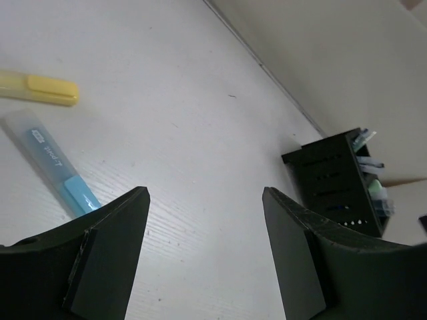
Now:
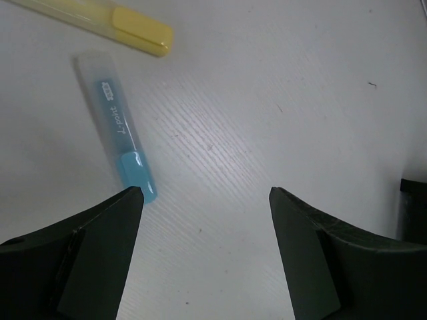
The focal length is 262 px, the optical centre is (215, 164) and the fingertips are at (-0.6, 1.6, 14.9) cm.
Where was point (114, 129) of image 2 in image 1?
[51, 164]
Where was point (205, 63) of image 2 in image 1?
[108, 104]
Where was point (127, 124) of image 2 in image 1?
[62, 158]
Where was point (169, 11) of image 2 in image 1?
[69, 73]
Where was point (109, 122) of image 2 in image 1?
[45, 159]
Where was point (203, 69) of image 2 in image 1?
[108, 108]
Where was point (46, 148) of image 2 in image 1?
out of view
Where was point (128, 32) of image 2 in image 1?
[43, 91]
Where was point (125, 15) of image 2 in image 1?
[38, 79]
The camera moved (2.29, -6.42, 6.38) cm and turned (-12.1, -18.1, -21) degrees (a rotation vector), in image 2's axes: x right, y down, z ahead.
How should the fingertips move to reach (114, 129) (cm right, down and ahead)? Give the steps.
In image 1: (51, 164)
Lens distortion: small
With the camera's turn undone = (51, 164) rotated by (12.1, 18.1, 21) degrees = (164, 72)
Shift in y = 72 - 129 = -57 px
Pixels from centre = 72 - 164 = -92 px
Depth = (focal length * move down - pixels from centre * move ahead) / shift = (262 * (-6.42) - (-92) * 6.38) / (-57) = (-1682.04 - (-586.96)) / (-57) = -1095.08 / (-57) = 19.2 cm
Right of the camera = (x - centre x) * depth / focal length = (114 - 215) * 19.2 / 262 = -7.4 cm
Down from the camera = (y - centre y) * depth / focal length = (129 - 164) * 19.2 / 262 = -2.6 cm
From the fingertips = (right, down, depth) - fingertips = (-7.4, -2.6, 19.2) - (-0.6, 1.6, 14.9) = (-6.8, -4.2, 4.3) cm
Between the fingers? no
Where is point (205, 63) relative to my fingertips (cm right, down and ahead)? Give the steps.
In image 1: (108, 104)
Lens distortion: small
With the camera's turn undone = (108, 104) rotated by (12.1, 18.1, 21) degrees = (228, 27)
Shift in y = 27 - 63 = -36 px
Pixels from centre = 27 - 164 = -137 px
Depth = (focal length * move down - pixels from centre * move ahead) / shift = (262 * (-6.42) - (-137) * 6.38) / (-36) = (-1682.04 - (-874.06)) / (-36) = -807.98 / (-36) = 22.4 cm
Right of the camera = (x - centre x) * depth / focal length = (205 - 215) * 22.4 / 262 = -0.9 cm
Down from the camera = (y - centre y) * depth / focal length = (63 - 164) * 22.4 / 262 = -8.6 cm
From the fingertips = (right, down, depth) - fingertips = (-0.9, -8.6, 22.4) - (-0.6, 1.6, 14.9) = (-0.3, -10.2, 7.5) cm
Between the fingers? no
